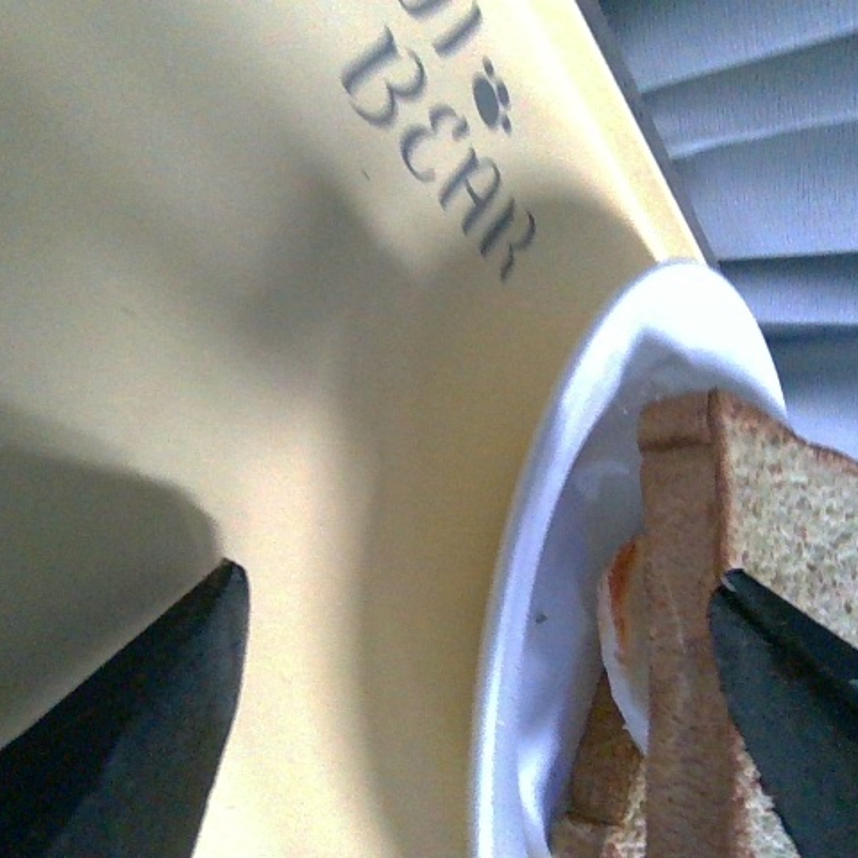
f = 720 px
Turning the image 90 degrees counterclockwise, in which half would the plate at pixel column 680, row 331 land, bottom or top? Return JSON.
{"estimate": "top"}
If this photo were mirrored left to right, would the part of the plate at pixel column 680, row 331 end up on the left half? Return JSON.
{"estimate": "yes"}
